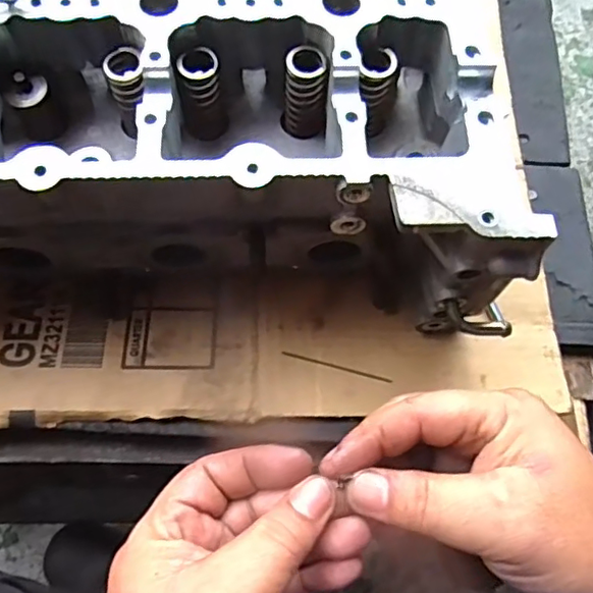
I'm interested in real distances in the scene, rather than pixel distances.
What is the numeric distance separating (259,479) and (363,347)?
0.145 m

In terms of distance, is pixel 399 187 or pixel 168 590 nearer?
pixel 168 590

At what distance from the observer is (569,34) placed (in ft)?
3.425

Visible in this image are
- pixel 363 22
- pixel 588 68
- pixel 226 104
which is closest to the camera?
pixel 363 22

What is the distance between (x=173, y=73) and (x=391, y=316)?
198 mm

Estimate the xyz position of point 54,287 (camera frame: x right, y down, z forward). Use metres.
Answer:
(-0.160, -0.006, 0.393)

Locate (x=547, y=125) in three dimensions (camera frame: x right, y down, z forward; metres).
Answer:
(0.197, -0.134, 0.467)

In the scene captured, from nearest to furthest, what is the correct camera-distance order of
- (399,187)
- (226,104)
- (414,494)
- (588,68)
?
(414,494) → (399,187) → (226,104) → (588,68)

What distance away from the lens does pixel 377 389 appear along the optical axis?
370 mm

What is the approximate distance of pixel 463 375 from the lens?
37.7 centimetres

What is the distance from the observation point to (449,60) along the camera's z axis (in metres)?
0.311

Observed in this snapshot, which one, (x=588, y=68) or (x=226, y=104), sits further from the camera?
(x=588, y=68)

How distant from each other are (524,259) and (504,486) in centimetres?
11.0

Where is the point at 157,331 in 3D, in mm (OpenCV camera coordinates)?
(-90, 23, 383)

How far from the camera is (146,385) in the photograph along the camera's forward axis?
368mm

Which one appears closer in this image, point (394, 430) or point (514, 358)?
point (394, 430)

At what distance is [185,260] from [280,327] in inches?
2.93

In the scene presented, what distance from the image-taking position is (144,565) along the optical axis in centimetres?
22.8

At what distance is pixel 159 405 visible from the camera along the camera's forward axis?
1.192 ft

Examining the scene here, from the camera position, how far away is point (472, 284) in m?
0.329

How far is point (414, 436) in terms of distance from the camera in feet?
0.824

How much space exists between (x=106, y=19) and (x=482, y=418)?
0.271 m

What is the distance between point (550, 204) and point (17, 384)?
0.385 metres
